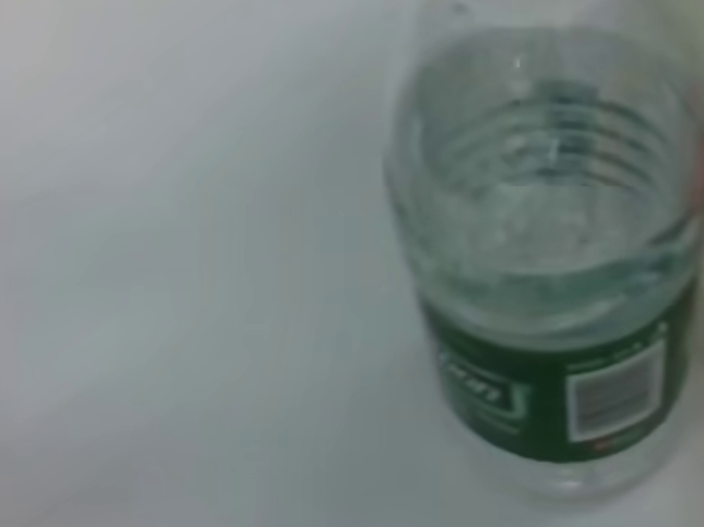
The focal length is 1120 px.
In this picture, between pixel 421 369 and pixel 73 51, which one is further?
pixel 73 51

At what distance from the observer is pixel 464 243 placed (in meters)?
0.19

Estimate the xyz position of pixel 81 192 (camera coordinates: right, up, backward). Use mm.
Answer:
(-85, 22, -356)

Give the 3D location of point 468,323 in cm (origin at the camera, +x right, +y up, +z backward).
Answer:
(2.2, -1.1, -21.1)

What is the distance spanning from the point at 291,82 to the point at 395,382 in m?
0.12

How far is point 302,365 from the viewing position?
308 mm

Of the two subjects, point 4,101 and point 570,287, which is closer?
point 570,287

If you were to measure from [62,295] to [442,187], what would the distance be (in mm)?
180

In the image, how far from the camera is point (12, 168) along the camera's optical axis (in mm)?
366

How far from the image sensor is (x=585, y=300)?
0.649 feet

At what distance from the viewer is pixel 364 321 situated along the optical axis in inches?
12.27

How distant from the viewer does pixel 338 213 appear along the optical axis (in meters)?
0.33

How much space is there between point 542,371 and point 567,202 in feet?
0.14

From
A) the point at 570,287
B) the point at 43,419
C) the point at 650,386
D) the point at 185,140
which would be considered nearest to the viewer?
the point at 570,287

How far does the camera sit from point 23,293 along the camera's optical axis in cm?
33.9

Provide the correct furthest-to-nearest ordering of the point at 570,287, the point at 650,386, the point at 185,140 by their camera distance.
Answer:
the point at 185,140, the point at 650,386, the point at 570,287

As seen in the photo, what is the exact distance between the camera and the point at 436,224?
0.633 ft

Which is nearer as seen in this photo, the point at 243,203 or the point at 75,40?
the point at 243,203

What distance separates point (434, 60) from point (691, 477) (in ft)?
0.47

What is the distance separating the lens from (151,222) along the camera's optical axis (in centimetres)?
34.5

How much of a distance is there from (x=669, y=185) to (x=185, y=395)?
0.532 feet

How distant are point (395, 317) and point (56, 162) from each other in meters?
0.13

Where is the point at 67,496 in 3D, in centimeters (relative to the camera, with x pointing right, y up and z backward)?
(-7.4, -6.1, -29.9)
